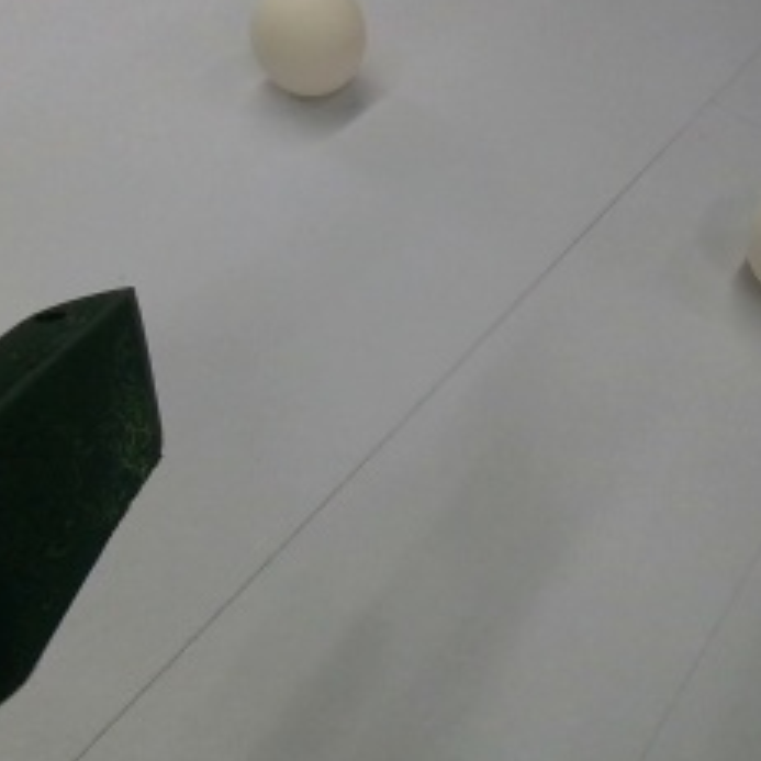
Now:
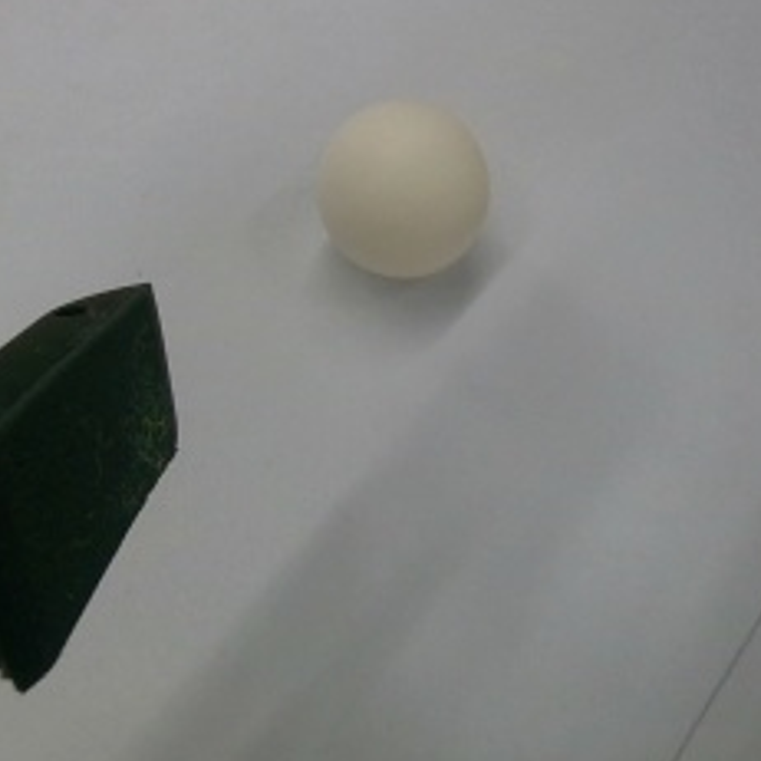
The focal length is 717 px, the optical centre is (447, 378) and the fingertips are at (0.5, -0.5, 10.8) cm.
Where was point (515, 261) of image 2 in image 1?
[393, 97]
